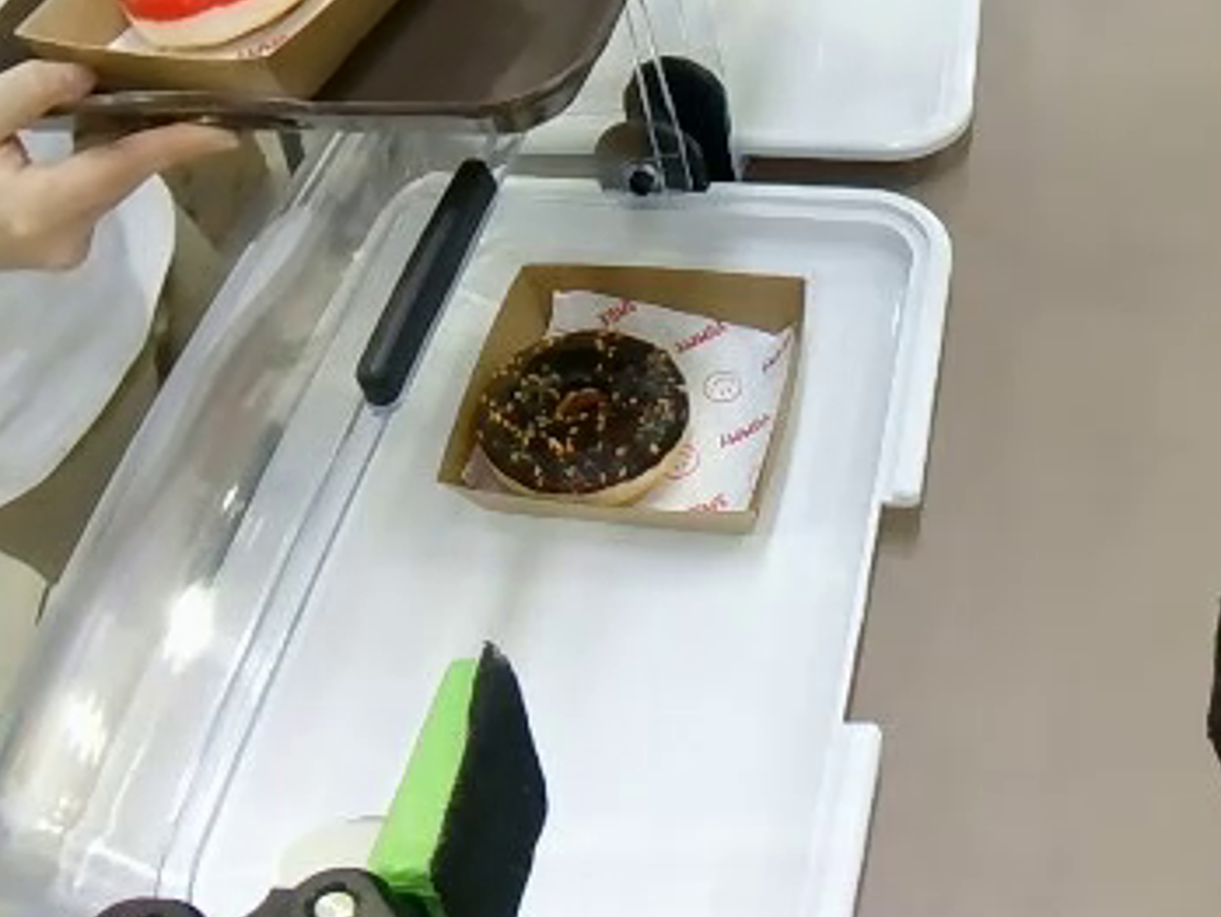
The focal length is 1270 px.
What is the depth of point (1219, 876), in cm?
40.5
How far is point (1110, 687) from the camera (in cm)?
46.4
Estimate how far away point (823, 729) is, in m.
0.45
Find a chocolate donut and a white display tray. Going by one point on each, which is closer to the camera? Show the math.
Chocolate donut: at (586, 421), depth ≈ 54.5 cm
White display tray: at (841, 22), depth ≈ 75.6 cm
Compare the depths: 54.5 < 75.6
Closer: chocolate donut
